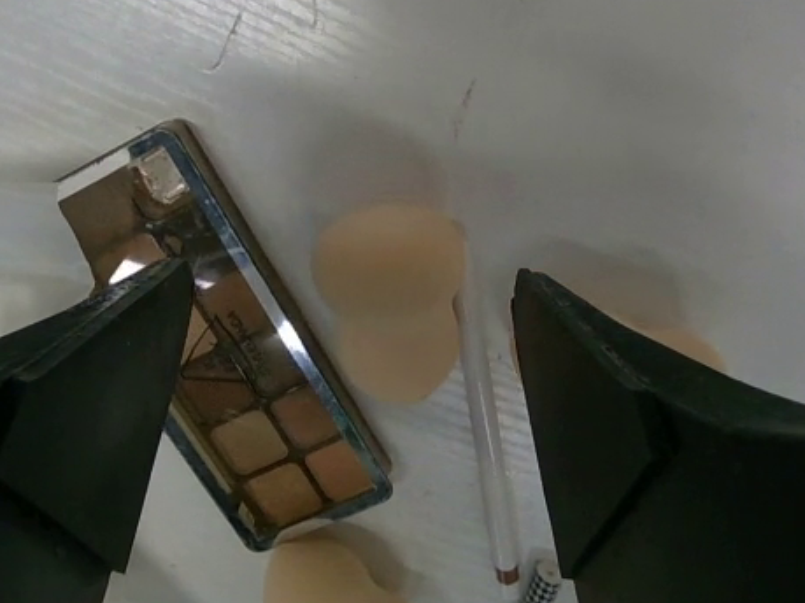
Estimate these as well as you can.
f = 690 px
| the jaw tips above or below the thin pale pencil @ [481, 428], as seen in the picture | above |
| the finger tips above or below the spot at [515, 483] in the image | above |
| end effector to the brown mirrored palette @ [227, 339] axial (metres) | 0.015 |
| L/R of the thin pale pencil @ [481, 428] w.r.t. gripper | right |
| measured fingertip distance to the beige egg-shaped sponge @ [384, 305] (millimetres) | 25 |
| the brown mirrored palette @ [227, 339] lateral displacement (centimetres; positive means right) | -3.7 |
